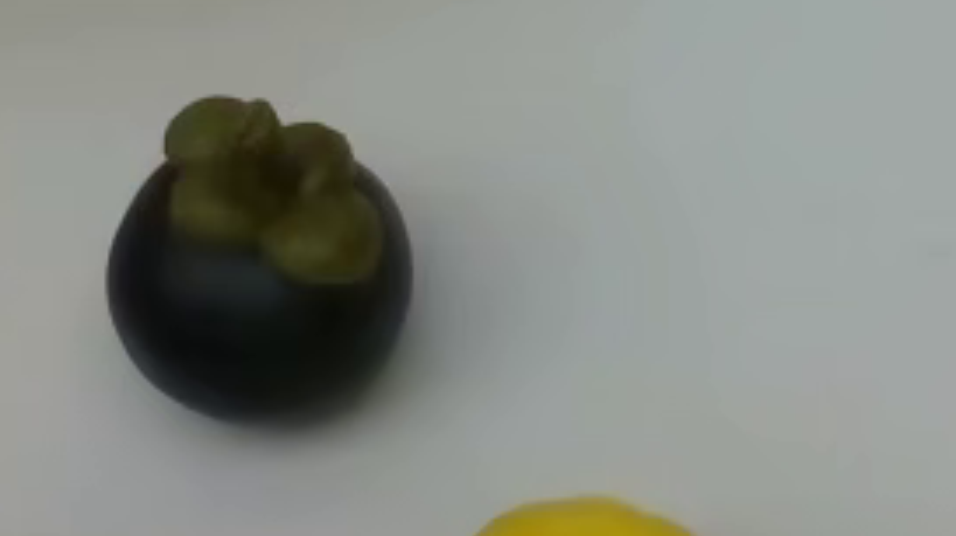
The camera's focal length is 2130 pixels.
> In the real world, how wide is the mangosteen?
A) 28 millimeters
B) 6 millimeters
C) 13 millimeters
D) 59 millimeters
D) 59 millimeters
